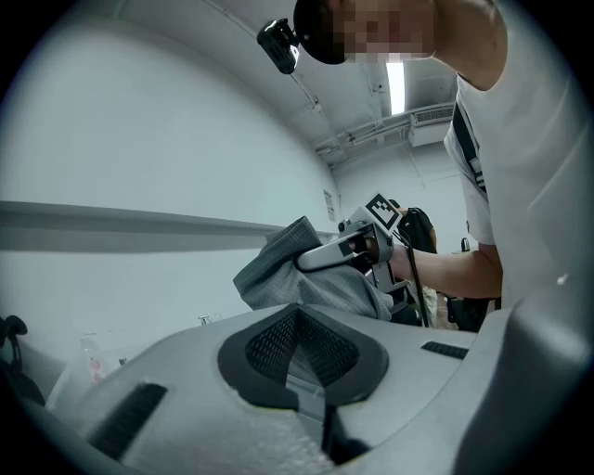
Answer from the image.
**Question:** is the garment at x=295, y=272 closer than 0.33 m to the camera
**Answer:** Yes.

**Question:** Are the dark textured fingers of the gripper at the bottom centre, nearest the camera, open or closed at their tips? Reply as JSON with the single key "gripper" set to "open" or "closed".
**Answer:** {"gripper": "closed"}

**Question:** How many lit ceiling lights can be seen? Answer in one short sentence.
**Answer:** One lit ceiling light can be seen.

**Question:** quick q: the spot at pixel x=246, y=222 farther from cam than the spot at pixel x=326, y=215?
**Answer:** No.

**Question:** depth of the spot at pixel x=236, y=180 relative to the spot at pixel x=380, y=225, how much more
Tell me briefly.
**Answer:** Around 0.64 m deeper.

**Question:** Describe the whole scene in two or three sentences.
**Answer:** A person in a white top and a black cap leans in from the right of a pale room, with a device near their head. Their arm reaches toward a hand-held device with a black-and-white square marker, beside a piece of grey cloth. The pale body and dark textured fingers of a gripper fill the foreground.

